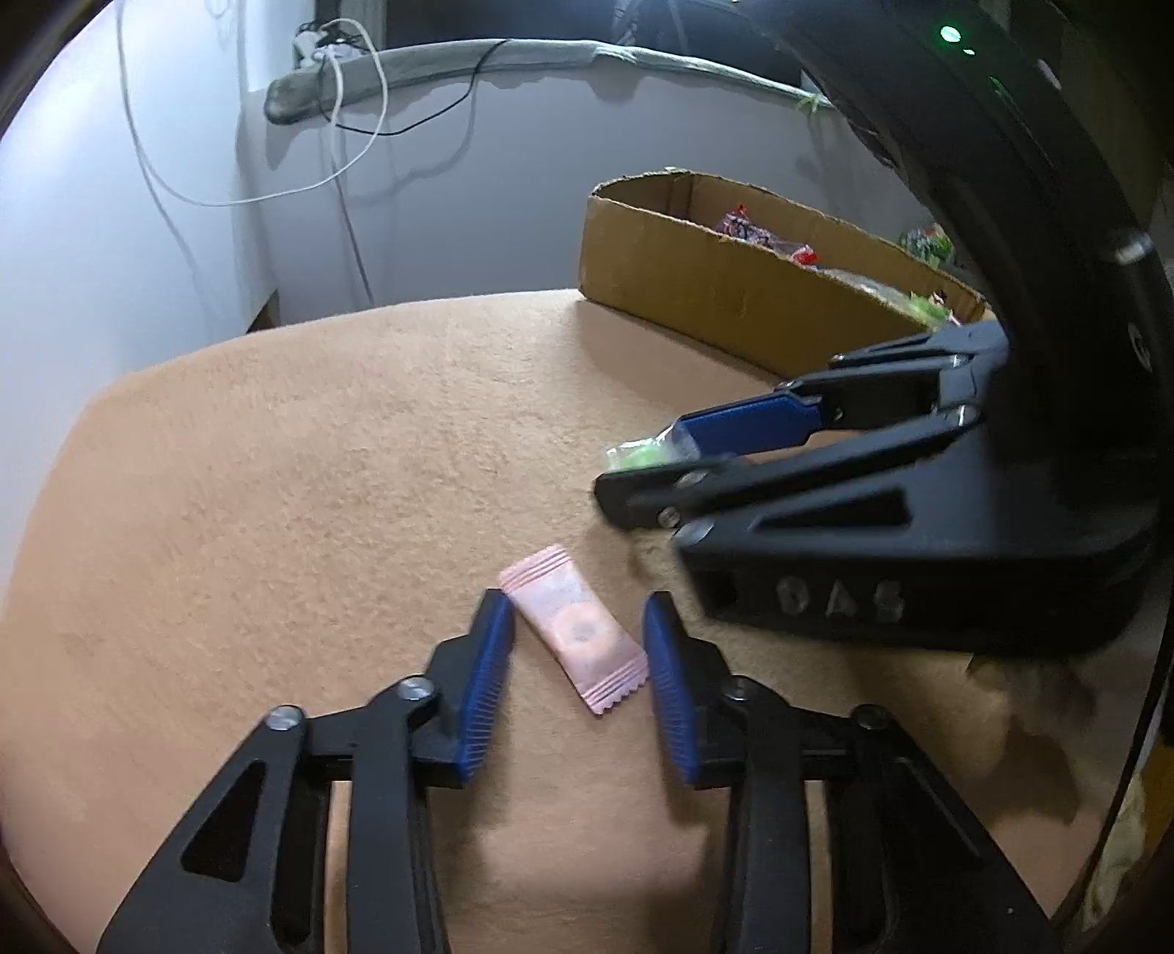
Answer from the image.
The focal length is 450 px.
Q1. Planning a pinch grasp on the pink packet: how wide is it?
A1. 2.0 cm

Q2. I want to know how far the pink packet is from the camera.
A2. 11.7 cm

